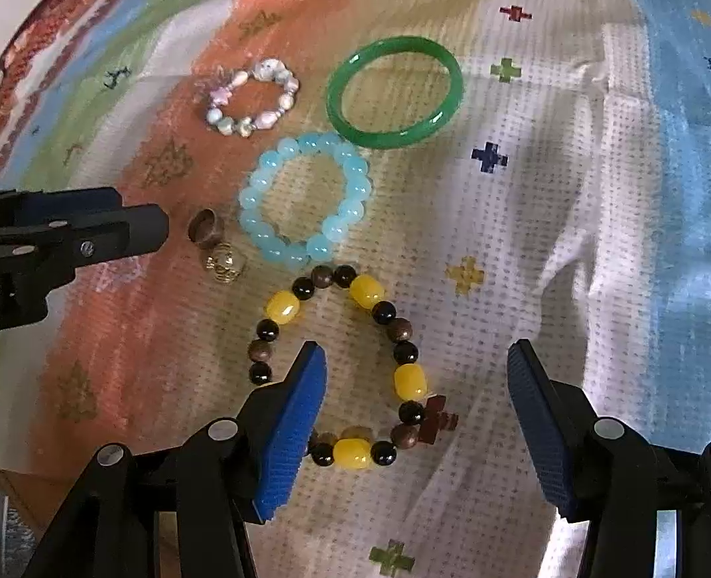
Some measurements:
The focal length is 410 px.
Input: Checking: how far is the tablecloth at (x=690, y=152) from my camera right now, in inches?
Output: That's 5.6 inches.
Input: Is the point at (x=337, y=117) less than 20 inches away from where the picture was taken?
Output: yes
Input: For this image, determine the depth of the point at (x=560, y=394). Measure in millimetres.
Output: 87 millimetres or so.
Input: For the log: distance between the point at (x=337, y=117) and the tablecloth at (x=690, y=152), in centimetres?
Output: 18.5 centimetres or so.
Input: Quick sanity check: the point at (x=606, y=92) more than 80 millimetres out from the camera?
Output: yes
